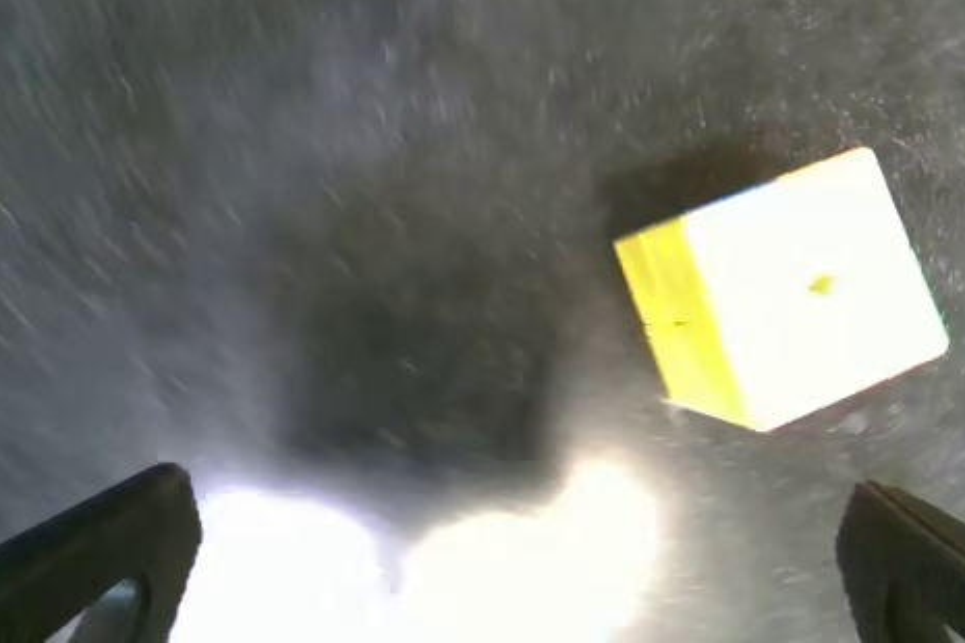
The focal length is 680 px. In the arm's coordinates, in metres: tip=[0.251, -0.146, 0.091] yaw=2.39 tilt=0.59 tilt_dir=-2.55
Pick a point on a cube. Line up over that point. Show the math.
Cube: at (781, 291)
Spot straight below the gripper: (473, 409)
Error right in the image ≈ 0.065 m
Error up in the image ≈ 0.033 m
Image right, in the arm's axes = (cos(yaw), sin(yaw)) = (cos(2.39), sin(2.39)) = (-0.731, 0.683)
Image up, in the arm's axes = (-sin(yaw), cos(yaw)) = (-0.683, -0.731)
Move = error right × image right + error up × image up = 0.065 × (-0.731, 0.683) + 0.033 × (-0.683, -0.731) = (-0.070, 0.020) m
Target = tip + move = (0.251, -0.146) + (-0.070, 0.020) = (0.181, -0.126) m
Distance to move = √((-0.070)² + 0.020²) = 0.073 m
Lined up already (within 0.02 m)? 0.073 ≥ 0.02, so no
